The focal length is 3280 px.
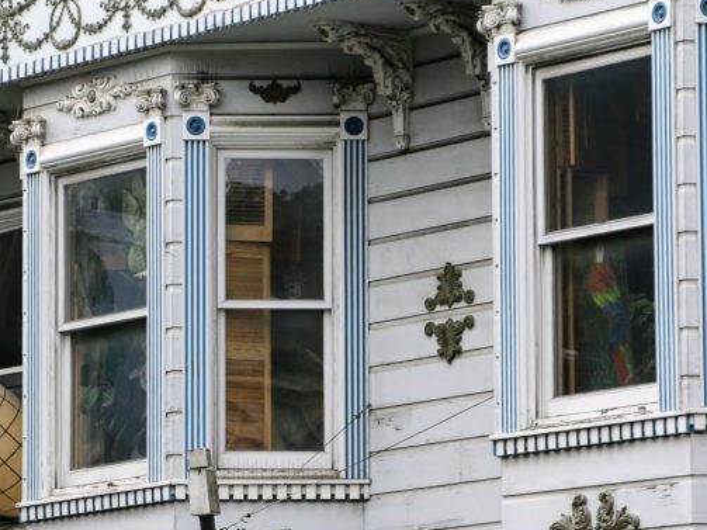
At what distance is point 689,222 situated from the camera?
1695 cm

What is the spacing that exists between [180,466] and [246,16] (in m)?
2.68

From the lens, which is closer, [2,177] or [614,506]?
[614,506]

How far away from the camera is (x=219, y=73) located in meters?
19.9

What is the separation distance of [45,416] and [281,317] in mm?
1722

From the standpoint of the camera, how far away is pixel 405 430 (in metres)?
19.4

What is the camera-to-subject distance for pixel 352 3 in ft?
62.2

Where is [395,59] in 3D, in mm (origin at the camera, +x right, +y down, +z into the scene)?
(249, -1217, 19542)

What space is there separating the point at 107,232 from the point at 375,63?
6.89 feet

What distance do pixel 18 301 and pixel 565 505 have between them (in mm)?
5887

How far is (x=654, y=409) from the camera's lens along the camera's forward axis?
17083 millimetres

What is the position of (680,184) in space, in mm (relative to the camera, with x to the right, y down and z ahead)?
(1682, -411, 16982)

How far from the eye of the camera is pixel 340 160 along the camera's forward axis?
19823 millimetres

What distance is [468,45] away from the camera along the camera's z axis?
19.0 meters

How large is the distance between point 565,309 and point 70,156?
4025mm

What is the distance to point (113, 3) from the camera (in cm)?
2023

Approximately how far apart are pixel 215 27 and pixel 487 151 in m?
1.81

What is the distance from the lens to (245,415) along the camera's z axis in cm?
1960

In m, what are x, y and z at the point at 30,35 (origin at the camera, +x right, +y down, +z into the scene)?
(-2.05, -1.45, 20.80)
